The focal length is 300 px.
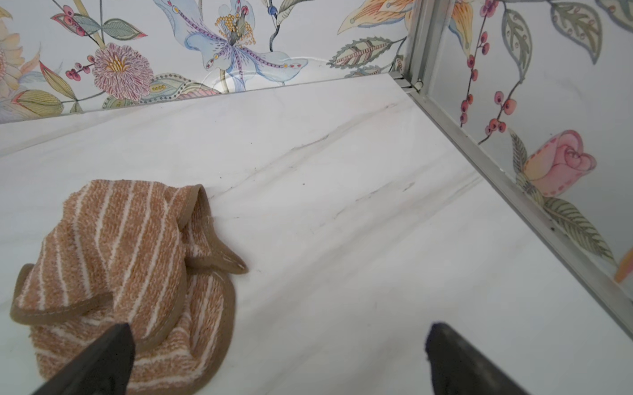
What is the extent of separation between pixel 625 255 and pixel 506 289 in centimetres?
13.2

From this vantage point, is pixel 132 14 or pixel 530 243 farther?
pixel 132 14

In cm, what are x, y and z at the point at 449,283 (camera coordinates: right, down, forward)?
(9.0, 5.5, 22.9)

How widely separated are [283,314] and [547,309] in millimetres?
169

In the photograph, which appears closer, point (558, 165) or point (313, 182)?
point (313, 182)

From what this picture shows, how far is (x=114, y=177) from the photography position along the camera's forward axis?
0.978 ft

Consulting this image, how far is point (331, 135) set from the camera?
0.353m

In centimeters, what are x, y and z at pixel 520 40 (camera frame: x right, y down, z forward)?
(21.3, -15.6, 33.9)

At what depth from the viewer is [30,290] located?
0.166 meters

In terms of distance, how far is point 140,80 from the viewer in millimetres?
429

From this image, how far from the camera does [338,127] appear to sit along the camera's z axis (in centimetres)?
36.5

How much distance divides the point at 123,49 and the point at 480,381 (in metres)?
0.519

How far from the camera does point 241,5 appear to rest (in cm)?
40.4

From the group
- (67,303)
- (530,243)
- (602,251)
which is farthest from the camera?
(602,251)

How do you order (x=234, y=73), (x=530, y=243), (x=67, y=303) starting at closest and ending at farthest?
(x=67, y=303) → (x=530, y=243) → (x=234, y=73)

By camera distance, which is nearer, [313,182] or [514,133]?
[313,182]

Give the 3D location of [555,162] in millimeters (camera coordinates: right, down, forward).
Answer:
(230, -33, 327)

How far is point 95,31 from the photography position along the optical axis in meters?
0.377

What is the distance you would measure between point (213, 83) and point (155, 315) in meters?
0.376

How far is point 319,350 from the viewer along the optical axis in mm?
195

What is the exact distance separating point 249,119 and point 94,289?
0.253 meters

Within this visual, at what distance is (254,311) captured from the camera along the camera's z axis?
20.9cm

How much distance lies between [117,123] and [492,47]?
1.587 ft
